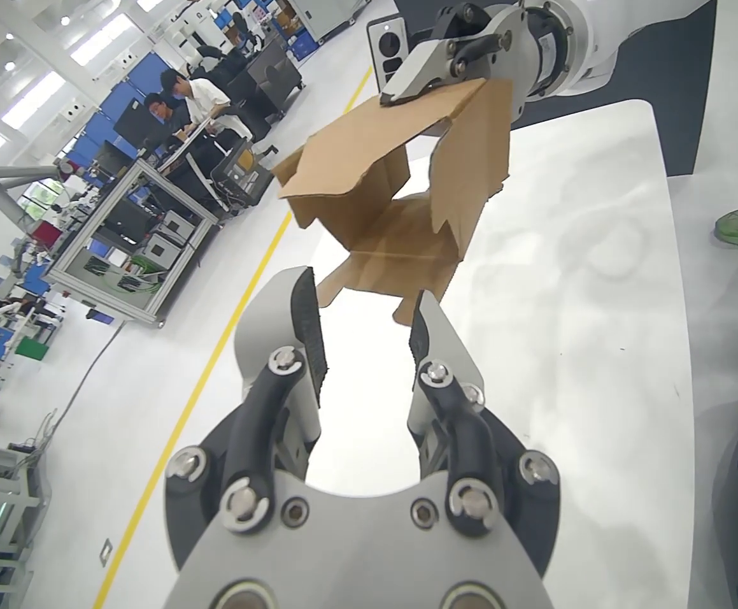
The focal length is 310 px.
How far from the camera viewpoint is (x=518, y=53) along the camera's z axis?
0.196 m

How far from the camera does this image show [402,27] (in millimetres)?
237

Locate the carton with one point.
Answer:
[405,183]

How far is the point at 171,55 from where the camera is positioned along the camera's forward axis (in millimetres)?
4201

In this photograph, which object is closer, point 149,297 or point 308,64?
point 149,297

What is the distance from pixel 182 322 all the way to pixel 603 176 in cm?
271.3

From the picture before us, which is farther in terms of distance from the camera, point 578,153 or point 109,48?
point 109,48

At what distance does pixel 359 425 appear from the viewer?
42.3cm

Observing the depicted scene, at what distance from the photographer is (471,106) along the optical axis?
15.2cm

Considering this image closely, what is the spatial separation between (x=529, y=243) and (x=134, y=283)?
9.801 feet

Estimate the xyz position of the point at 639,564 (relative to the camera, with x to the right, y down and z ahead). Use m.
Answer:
(0.216, 0.208, 0.222)

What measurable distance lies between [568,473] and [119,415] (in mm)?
2949

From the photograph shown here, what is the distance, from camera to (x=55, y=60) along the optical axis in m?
3.836

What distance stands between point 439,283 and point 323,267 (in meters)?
0.489

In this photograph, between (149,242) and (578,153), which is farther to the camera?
(149,242)

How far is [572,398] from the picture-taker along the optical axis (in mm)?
304

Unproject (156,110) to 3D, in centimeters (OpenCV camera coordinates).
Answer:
(-183.5, -167.7, 245.1)

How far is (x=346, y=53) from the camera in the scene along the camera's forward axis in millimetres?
3614
